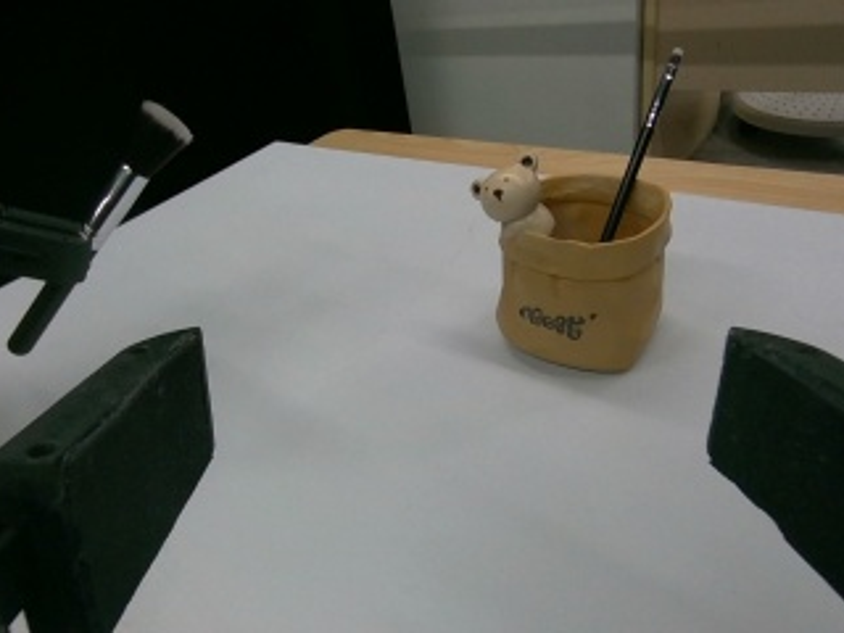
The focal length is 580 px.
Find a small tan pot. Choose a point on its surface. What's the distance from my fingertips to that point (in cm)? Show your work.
Where the fingertips would meet: pixel (452, 349), depth ~ 11.2 cm
Small tan pot: pixel (581, 283), depth ~ 25.4 cm
Forward = object depth - fingertip depth = 25.4 - 11.2 = 14.2 cm
Right of the fingertips ~ 6.8 cm
Down from the fingertips ~ -2.1 cm
Distance = sqrt(forward**2 + right**2 + down**2) = sqrt(14.2**2 + 6.8**2 + (-2.1)**2) = 15.9 cm
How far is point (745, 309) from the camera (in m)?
0.302
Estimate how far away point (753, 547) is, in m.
0.204
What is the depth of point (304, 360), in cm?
34.5
